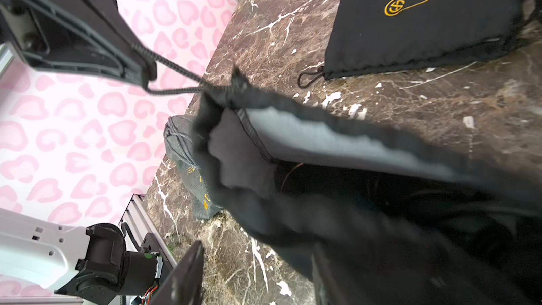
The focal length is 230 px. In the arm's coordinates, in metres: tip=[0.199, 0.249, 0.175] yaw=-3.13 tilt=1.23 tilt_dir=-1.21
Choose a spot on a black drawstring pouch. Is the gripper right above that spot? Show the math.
Black drawstring pouch: at (431, 3)
Where the gripper would land: (394, 279)
Gap right in the picture ≈ 0.127 m
Gap up in the picture ≈ 0.256 m
Picture right, in the arm's axes = (cos(yaw), sin(yaw)) = (cos(-3.13), sin(-3.13)) = (-1.000, -0.012)
Picture up, in the arm's axes = (-sin(yaw), cos(yaw)) = (0.012, -1.000)
Move = gap right · picture right + gap up · picture up = 0.127 · (-1.000, -0.012) + 0.256 · (0.012, -1.000) = (-0.124, -0.258) m
Goal = tip + move = (0.199, 0.249) + (-0.124, -0.258) = (0.075, -0.009) m
Distance to move = √((-0.124)² + (-0.258)²) = 0.286 m
Lined up (within 0.02 m)? 0.286 ≥ 0.02, so no
